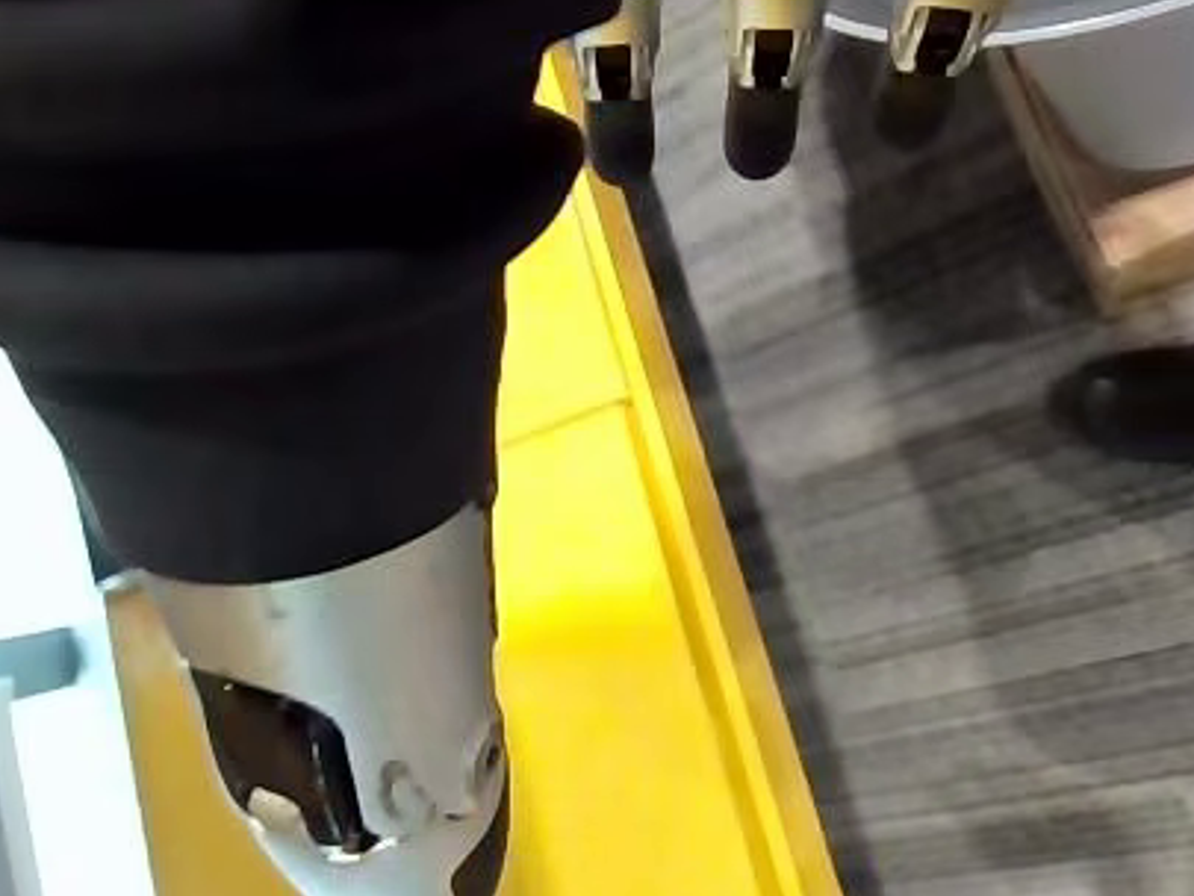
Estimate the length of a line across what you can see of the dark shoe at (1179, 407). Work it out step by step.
Actual span ≈ 6.7 cm
Endpoints: (1179, 349), (1179, 464)
Apparent span = 464 - 349 = 115 px
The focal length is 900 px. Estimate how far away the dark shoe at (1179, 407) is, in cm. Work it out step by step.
Depth = focal length * actual span / apparent span = 900 * 6.7 / 115 = 52.4 cm
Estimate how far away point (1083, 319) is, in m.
0.555
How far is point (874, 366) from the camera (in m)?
0.613
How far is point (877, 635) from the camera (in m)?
0.601
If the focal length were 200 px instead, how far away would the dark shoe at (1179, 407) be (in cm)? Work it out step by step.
Depth = focal length * actual span / apparent span = 200 * 6.7 / 115 = 11.7 cm
